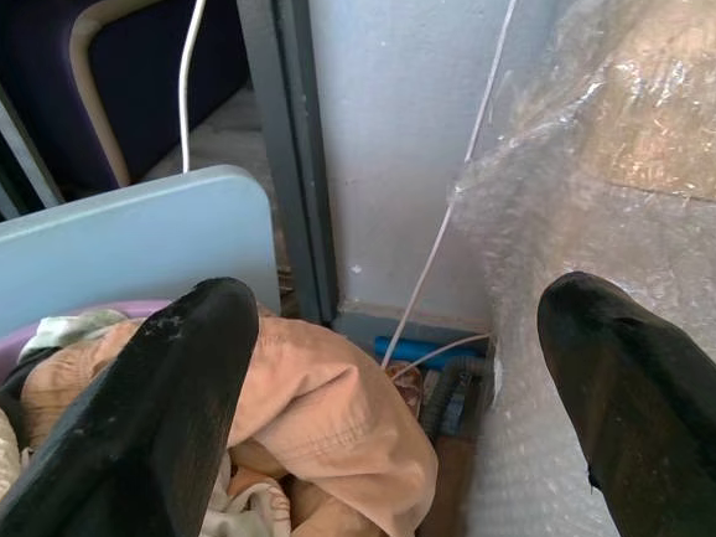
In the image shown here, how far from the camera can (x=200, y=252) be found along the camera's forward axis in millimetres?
430

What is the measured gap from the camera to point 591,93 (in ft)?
0.502

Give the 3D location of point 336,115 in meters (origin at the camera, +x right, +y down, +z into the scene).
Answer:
(-0.035, -0.241, 0.793)

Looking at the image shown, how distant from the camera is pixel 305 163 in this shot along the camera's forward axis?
81.6 centimetres

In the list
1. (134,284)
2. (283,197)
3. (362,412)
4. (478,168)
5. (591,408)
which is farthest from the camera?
(283,197)

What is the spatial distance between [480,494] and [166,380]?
0.306 m

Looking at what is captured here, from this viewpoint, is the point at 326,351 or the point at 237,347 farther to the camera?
the point at 326,351

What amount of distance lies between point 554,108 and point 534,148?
0.015m

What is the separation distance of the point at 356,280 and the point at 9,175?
2.491 ft

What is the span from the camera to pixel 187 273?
43.2 cm

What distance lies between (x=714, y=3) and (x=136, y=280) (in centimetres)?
40.5

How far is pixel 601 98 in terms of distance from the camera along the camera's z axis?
15.0 centimetres

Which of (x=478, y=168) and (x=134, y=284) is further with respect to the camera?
(x=134, y=284)

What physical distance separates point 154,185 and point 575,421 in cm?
38.5

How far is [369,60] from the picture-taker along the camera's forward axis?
72.7cm

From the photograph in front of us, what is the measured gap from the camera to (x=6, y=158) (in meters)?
1.052

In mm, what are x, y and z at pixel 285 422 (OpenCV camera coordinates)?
(-39, 82, 265)

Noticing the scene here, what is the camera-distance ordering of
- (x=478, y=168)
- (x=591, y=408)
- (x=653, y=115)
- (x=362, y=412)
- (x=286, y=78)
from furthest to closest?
(x=286, y=78) > (x=362, y=412) > (x=478, y=168) > (x=653, y=115) > (x=591, y=408)

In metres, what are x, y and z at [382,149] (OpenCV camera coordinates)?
(0.039, -0.192, 0.809)

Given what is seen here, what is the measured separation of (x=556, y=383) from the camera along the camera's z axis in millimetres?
98

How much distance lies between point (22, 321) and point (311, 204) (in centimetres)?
53.0

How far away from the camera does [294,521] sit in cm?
26.5
